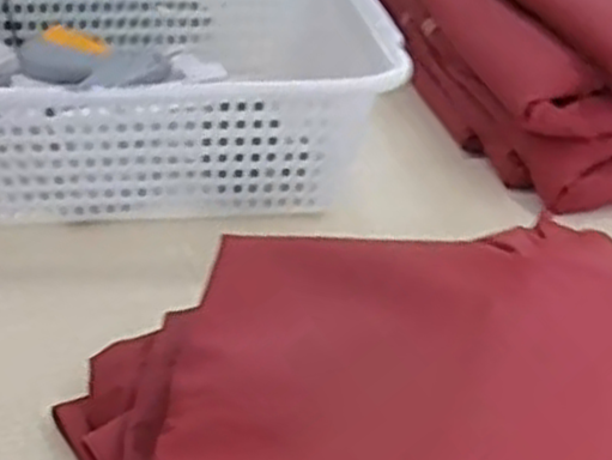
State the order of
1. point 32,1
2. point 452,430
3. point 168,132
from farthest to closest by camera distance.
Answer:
point 32,1 → point 168,132 → point 452,430

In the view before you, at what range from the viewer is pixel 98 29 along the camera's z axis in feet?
2.885

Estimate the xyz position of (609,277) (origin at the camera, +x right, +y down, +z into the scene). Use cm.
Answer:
(16.5, 2.6, 52.2)

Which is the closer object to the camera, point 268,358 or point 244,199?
point 268,358

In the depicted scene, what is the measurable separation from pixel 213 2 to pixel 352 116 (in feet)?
0.933

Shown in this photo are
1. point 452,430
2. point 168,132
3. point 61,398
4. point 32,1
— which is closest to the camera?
point 452,430

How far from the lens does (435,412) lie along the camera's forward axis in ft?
1.375

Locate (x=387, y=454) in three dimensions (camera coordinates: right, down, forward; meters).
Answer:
(0.035, 0.097, 0.404)

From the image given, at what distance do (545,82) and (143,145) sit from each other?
32.3 cm

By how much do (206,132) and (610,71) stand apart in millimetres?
311

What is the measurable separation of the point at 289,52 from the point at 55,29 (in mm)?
215

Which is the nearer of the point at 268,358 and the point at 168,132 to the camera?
the point at 268,358

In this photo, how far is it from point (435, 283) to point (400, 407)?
82 mm

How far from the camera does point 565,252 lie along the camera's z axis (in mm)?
520

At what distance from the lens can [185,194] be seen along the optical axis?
694 millimetres

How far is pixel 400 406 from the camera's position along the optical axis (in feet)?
1.381

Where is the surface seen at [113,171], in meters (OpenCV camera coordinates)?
(-0.135, -0.040, 0.663)

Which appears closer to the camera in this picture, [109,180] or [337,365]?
[337,365]

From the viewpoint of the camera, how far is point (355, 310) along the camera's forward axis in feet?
1.526

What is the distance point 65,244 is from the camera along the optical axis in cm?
68.0

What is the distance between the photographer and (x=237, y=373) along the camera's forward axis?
0.447m

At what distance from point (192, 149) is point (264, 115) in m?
0.057

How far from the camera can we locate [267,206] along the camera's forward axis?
2.343ft
